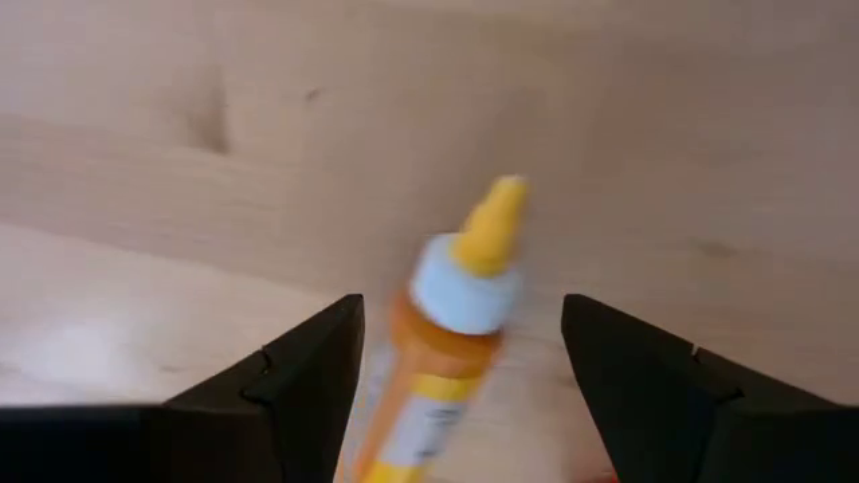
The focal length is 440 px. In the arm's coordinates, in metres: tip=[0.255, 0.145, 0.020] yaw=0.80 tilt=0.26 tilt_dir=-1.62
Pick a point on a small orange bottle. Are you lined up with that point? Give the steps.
Small orange bottle: pixel (450, 322)
Where the gripper would land: (471, 305)
Gap right in the picture ~ -0.005 m
Gap up in the picture ~ -0.006 m
Picture right, in the arm's axes = (cos(yaw), sin(yaw)) = (cos(0.80), sin(0.80)) = (0.697, 0.717)
Picture up, in the arm's axes = (-sin(yaw), cos(yaw)) = (-0.717, 0.697)
Move = gap right * picture right + gap up * picture up = -0.005 * (0.697, 0.717) + (-0.006) * (-0.717, 0.697) = (0.001, -0.008) m
Goal = tip + move = (0.255, 0.145) + (0.001, -0.008) = (0.256, 0.137) m
Distance to move = sqrt(0.001**2 + (-0.008)**2) = 0.008 m
Lined up (within 0.02 m)? 0.008 < 0.02, so yes
